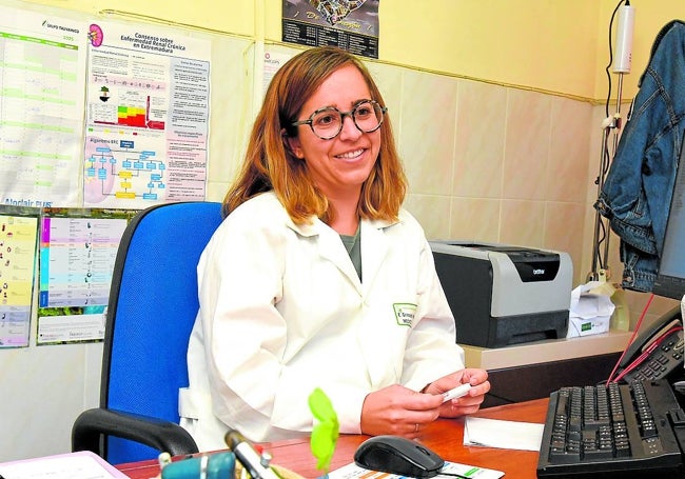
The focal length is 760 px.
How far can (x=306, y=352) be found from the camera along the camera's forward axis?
144 cm

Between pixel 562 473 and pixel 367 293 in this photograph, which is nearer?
pixel 562 473

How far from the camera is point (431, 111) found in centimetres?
267

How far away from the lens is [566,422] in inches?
44.9

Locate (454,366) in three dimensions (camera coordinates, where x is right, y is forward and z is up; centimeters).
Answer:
(23, 155, -26)

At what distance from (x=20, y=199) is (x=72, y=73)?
0.34 meters

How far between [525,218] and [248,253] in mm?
1913

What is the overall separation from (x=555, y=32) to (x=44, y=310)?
224 centimetres

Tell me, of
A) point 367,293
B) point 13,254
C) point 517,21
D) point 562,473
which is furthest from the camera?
point 517,21

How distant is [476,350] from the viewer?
6.96 feet

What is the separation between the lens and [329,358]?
1.44 metres

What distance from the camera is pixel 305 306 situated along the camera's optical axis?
142 cm

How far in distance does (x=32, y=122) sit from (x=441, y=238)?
146 centimetres

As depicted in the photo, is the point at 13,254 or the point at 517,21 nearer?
the point at 13,254

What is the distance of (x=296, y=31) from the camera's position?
7.52 ft

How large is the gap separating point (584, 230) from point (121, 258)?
2459mm

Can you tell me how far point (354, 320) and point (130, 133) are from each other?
34.1 inches

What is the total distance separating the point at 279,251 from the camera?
1.43 meters

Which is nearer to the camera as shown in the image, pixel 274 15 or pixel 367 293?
pixel 367 293

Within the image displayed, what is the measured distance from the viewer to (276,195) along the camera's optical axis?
1.52 meters

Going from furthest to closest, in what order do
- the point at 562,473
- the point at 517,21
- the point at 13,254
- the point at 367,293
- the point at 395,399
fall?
the point at 517,21 > the point at 13,254 > the point at 367,293 > the point at 395,399 > the point at 562,473

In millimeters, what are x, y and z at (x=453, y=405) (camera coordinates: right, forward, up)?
(193, 1321, -289)

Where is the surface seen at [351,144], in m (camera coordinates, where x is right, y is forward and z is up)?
(0.02, 1.55, 0.19)
